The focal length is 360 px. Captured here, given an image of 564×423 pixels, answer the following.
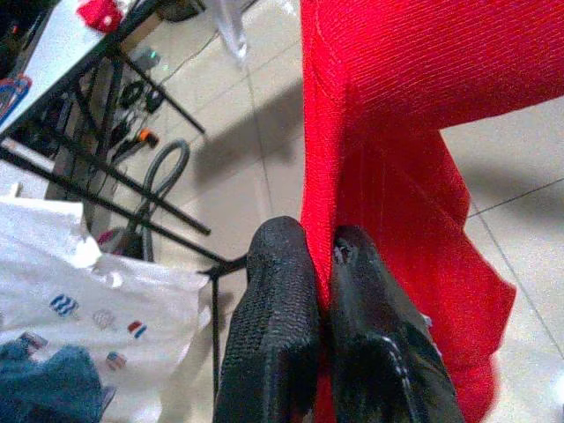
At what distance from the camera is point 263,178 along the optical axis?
116.4 cm

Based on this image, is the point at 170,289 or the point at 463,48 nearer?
the point at 463,48

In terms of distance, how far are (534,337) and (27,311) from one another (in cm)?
89.2

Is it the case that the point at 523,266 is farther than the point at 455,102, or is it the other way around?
the point at 523,266

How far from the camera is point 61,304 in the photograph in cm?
62.7

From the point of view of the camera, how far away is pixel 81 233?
0.609 metres

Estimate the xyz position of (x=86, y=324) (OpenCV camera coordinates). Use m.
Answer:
(-0.362, 0.203, 0.663)

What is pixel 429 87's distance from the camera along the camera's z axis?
0.242 ft

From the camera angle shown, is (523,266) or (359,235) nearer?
(359,235)

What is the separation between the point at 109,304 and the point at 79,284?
73 millimetres

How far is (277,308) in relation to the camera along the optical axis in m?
0.061

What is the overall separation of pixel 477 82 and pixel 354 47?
0.025 metres

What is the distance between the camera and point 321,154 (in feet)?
0.253

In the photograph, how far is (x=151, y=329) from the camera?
30.09 inches

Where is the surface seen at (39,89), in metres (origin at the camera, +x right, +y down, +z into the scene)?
(-0.552, -0.284, 0.812)

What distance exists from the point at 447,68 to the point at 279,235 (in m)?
0.048

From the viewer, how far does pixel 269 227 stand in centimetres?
8.1

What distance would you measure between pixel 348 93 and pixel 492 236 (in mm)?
826

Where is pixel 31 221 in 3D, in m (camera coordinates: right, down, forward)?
(-0.391, 0.011, 0.558)

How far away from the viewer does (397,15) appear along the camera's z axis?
70 millimetres
